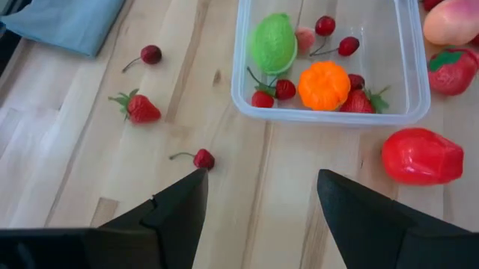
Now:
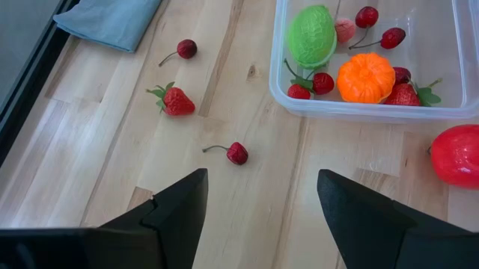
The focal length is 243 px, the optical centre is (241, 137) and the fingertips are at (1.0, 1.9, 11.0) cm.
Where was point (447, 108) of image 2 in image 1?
[395, 115]
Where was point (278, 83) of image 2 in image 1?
[241, 92]
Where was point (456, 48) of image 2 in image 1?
[401, 57]
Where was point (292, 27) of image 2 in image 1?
[254, 36]
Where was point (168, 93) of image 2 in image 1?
[131, 101]
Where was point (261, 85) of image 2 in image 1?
[227, 92]
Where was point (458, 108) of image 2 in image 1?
[404, 115]
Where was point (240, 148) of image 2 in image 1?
[207, 155]
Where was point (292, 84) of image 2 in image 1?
[256, 91]
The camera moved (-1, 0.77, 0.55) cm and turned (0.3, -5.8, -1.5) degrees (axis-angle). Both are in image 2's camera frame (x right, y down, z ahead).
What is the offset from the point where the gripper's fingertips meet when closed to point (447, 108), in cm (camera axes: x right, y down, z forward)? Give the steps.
Same point in image 1: (395, 115)
Lens distortion: small, but the parallax is too slight for a reliable depth
Depth: about 18.3 cm
Right of the camera: about 15.7 cm
Down from the camera: about -2.2 cm
Offset = (right, down, depth) - fingertips = (15.7, -2.2, 18.3) - (1.0, 1.9, 11.0) = (14.7, -4.1, 7.3) cm
Between the fingers? no
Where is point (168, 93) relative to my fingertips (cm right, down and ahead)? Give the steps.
Same point in image 1: (131, 101)
Lens distortion: small
Without the rotation = (131, 101) rotated by (-0.3, 5.8, 1.5) degrees = (160, 101)
Disparity in x = 160 - 168 = -8 px, too small to triangulate
Depth: about 26.8 cm
Right of the camera: about -8.2 cm
Down from the camera: about -4.9 cm
Offset = (right, down, depth) - fingertips = (-8.2, -4.9, 26.8) - (1.0, 1.9, 11.0) = (-9.2, -6.8, 15.8) cm
Between the fingers? no
